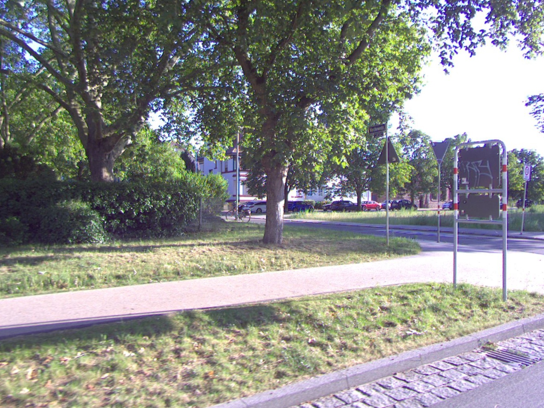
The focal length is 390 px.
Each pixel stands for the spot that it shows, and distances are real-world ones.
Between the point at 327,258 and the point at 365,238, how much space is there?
10.6ft

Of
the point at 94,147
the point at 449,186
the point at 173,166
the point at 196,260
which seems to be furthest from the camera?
the point at 173,166

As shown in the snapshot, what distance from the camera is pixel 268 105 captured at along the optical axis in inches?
394

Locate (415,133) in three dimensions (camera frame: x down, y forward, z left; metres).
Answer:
(-8.91, 53.31, -18.68)

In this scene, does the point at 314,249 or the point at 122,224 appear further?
the point at 122,224

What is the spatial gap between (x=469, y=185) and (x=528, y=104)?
29755 millimetres

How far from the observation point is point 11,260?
254 inches

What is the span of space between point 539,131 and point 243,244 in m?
29.6

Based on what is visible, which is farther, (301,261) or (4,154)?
(4,154)

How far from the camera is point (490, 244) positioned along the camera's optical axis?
1414 centimetres

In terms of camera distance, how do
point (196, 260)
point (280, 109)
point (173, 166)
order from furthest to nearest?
point (173, 166), point (280, 109), point (196, 260)

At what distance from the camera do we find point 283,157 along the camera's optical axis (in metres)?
8.54

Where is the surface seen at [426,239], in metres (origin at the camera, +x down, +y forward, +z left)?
(1.17, 14.28, -5.31)

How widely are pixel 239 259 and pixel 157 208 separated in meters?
4.29

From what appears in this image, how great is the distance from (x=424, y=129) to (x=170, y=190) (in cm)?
4984

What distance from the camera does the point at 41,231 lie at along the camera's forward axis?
868cm

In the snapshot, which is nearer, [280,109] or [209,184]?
[280,109]

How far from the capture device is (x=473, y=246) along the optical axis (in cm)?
1265

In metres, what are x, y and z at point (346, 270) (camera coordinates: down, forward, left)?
(1.20, 7.58, -1.37)

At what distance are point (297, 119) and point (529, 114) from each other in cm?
2864

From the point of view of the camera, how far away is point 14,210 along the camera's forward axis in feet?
30.0

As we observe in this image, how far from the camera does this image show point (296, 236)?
36.9ft

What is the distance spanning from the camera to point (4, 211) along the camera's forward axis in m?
8.76
